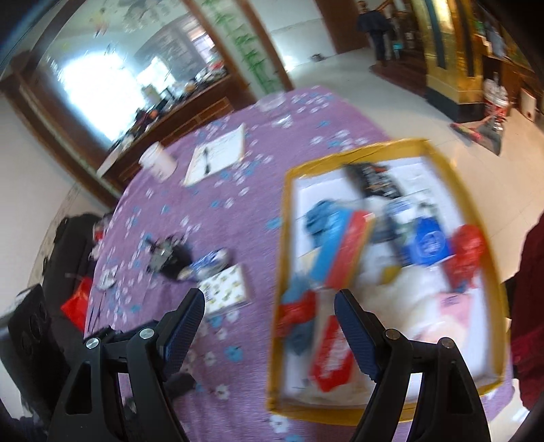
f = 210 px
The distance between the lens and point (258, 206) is 35.2 cm.
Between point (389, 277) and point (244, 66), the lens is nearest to point (389, 277).
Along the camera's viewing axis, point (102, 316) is 39.6 cm out.
